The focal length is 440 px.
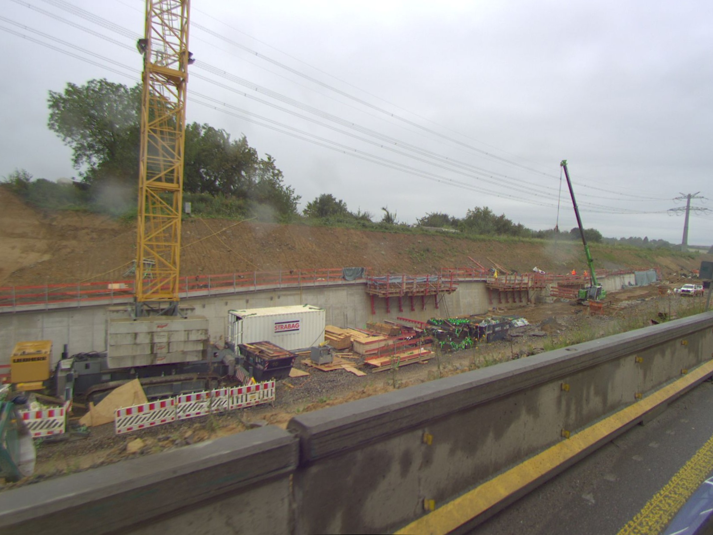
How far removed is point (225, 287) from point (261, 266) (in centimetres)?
699

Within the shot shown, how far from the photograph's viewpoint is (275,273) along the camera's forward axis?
3933 cm

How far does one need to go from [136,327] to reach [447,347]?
20.4 m

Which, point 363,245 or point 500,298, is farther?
point 500,298

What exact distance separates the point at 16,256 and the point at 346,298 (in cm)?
3039

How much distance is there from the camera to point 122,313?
21.4m

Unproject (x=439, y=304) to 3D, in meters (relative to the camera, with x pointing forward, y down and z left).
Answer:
(48.97, 3.94, -9.22)

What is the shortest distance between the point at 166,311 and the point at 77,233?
2845 centimetres

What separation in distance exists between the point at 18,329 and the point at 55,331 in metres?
1.86

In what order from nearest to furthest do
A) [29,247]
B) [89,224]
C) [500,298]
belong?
1. [29,247]
2. [89,224]
3. [500,298]

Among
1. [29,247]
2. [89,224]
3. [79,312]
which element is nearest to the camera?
[79,312]

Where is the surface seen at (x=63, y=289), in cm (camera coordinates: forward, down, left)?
(3013, 142, 1971)

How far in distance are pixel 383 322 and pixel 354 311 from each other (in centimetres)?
375

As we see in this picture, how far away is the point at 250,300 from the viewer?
35.5 m

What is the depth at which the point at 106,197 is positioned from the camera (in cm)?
5082

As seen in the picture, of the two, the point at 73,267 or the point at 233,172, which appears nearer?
the point at 73,267

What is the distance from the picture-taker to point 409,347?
31643 millimetres

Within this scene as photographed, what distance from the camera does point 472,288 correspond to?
2101 inches

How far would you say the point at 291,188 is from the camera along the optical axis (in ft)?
213

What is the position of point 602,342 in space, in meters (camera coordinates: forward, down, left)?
(7.35, 1.21, -4.12)

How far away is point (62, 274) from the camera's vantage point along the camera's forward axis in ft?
103

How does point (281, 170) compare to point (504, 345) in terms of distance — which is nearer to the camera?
point (504, 345)

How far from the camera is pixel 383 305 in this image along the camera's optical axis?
143ft
